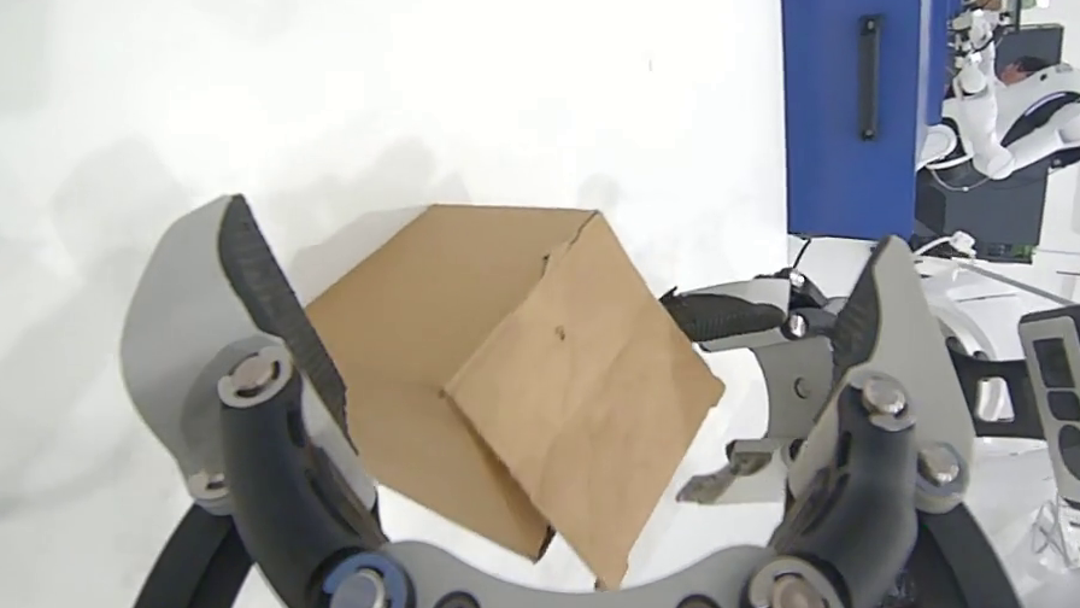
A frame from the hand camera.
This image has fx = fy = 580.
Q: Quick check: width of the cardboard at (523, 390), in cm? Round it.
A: approx. 13 cm
